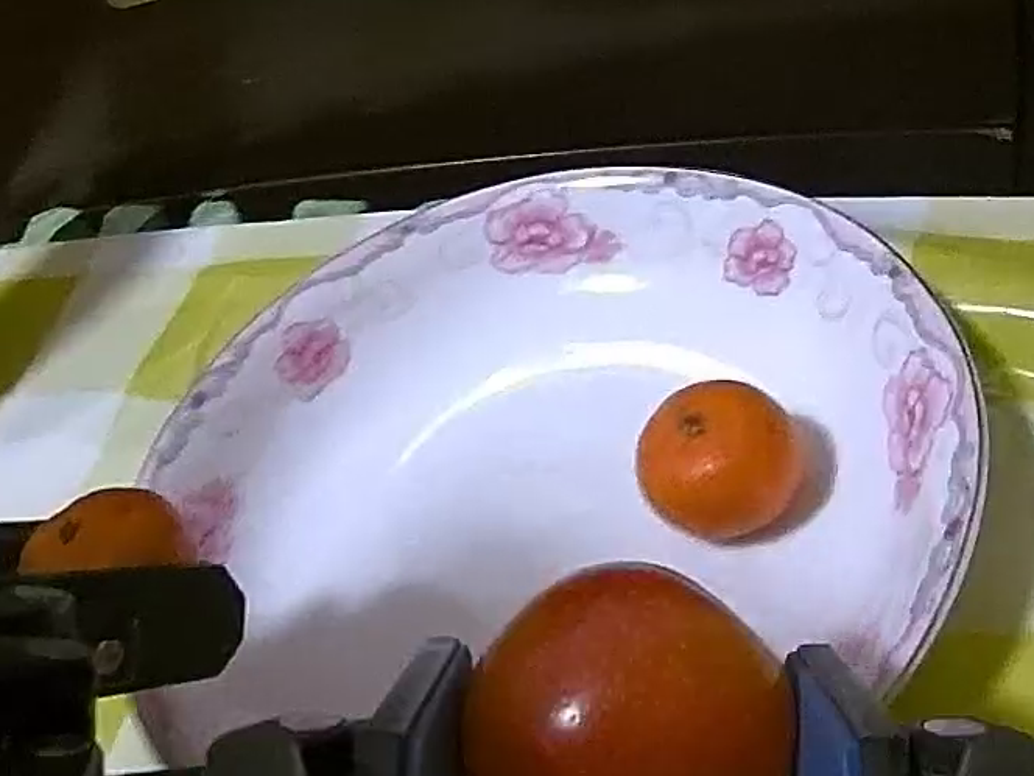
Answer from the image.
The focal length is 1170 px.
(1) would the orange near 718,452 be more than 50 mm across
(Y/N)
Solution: N
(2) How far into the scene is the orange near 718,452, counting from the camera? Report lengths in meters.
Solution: 0.225 m
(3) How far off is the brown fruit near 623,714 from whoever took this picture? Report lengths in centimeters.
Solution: 12.2 cm
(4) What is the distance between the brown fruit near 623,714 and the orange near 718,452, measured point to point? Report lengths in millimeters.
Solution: 108 mm
